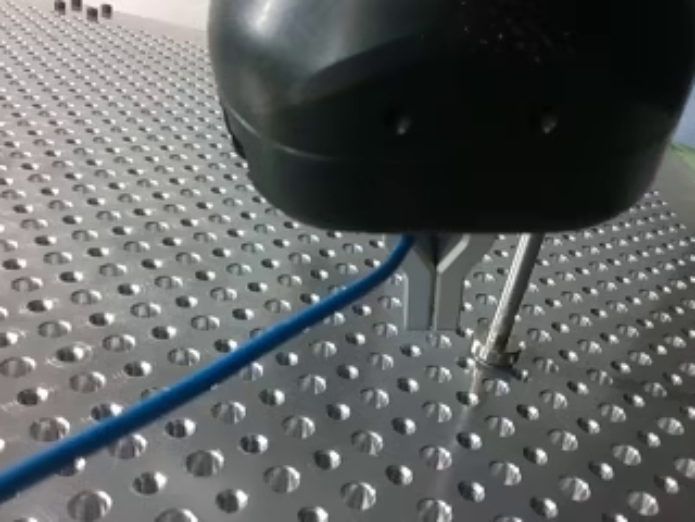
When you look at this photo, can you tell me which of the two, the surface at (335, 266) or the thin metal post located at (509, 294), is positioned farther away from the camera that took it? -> the surface at (335, 266)
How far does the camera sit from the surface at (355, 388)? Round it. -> 21 cm
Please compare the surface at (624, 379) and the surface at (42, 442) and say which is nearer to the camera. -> the surface at (42, 442)
